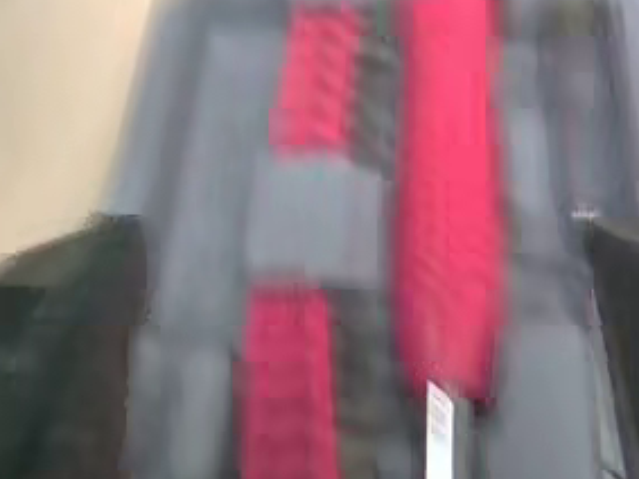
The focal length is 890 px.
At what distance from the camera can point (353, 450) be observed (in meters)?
0.17

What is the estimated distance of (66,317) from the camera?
0.08 metres

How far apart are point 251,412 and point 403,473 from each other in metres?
0.03

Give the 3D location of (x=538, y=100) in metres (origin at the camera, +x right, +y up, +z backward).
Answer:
(0.049, 0.031, -0.201)

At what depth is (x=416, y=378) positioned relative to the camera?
0.563 feet

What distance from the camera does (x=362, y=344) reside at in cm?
17.8

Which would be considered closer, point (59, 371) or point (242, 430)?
point (59, 371)

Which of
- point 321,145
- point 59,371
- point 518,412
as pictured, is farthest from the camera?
point 321,145

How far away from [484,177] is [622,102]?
36mm

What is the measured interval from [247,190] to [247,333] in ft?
0.13

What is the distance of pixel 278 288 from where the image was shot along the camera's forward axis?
0.18m

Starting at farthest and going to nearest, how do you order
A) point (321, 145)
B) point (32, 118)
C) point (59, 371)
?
point (32, 118)
point (321, 145)
point (59, 371)

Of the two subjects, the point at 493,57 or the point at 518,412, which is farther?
the point at 493,57

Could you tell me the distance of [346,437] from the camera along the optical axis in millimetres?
168

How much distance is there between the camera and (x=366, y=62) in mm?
212

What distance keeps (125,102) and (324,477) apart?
119mm

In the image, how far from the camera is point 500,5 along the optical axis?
0.21 meters

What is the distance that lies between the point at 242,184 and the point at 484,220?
60mm

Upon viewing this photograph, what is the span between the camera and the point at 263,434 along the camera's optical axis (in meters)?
0.17

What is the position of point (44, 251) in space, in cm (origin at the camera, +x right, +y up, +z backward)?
(-2.8, -0.1, -9.2)

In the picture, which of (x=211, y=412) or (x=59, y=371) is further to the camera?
(x=211, y=412)

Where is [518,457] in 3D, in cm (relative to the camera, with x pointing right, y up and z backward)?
(3.4, -3.7, -15.9)

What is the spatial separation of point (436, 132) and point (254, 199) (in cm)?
4.2
